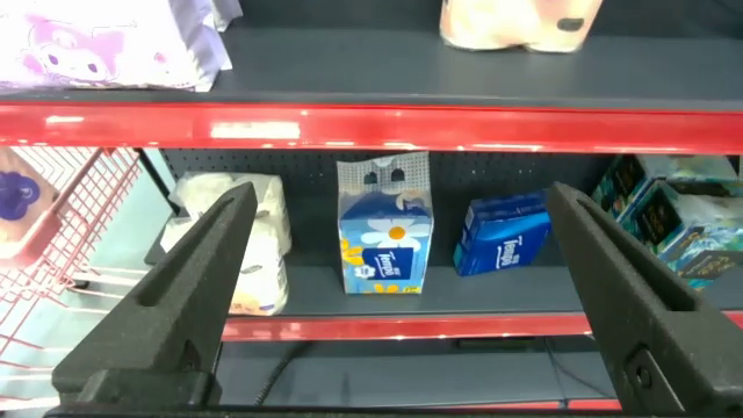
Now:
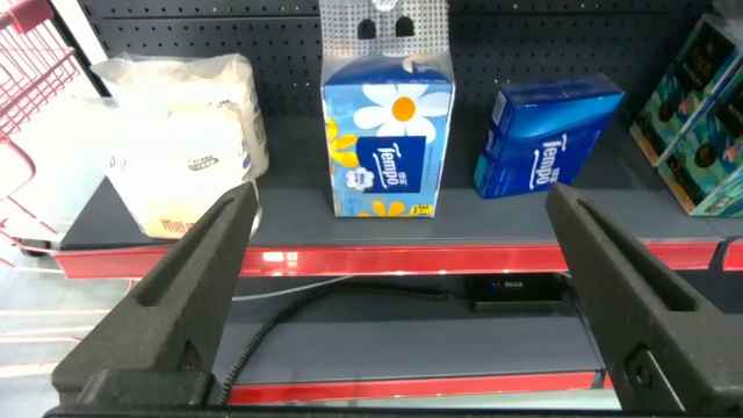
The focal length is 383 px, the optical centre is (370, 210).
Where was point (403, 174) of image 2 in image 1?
[397, 269]
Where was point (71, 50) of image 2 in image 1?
[139, 157]
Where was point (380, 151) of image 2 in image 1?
[380, 256]
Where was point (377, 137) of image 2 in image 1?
[378, 248]
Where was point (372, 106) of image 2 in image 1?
[374, 231]
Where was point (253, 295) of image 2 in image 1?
hidden
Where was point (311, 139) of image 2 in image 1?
[325, 220]
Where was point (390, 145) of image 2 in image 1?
[387, 253]
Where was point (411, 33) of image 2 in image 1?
[402, 178]
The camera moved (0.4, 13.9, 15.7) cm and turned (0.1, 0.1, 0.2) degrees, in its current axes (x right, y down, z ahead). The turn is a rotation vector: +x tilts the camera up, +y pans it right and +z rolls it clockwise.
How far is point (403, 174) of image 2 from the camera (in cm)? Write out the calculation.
In image 1: (397, 269)
Lens distortion: small
Corrected for the turn = (397, 269) rotated by (-0.1, -0.1, -0.2) degrees = (397, 270)
Shift in y = 270 - 174 = 96 px
Pixels from centre = 270 - 210 = 60 px
Depth = (focal length × move down - pixels from centre × move ahead) / shift = (383 × 13.9 - 60 × 15.7) / 96 = (5323.7 - 942) / 96 = 4381.7 / 96 = 45.6 cm
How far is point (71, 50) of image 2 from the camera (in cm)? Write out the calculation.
In image 1: (139, 157)
Lens distortion: small
Corrected for the turn = (139, 157) rotated by (-0.1, -0.1, -0.2) degrees = (138, 158)
Shift in y = 158 - 50 = 108 px
Pixels from centre = 158 - 210 = -52 px
Depth = (focal length × move down - pixels from centre × move ahead) / shift = (383 × 13.9 - (-52) × 15.7) / 108 = (5323.7 - (-816.4)) / 108 = 6140.1 / 108 = 56.9 cm
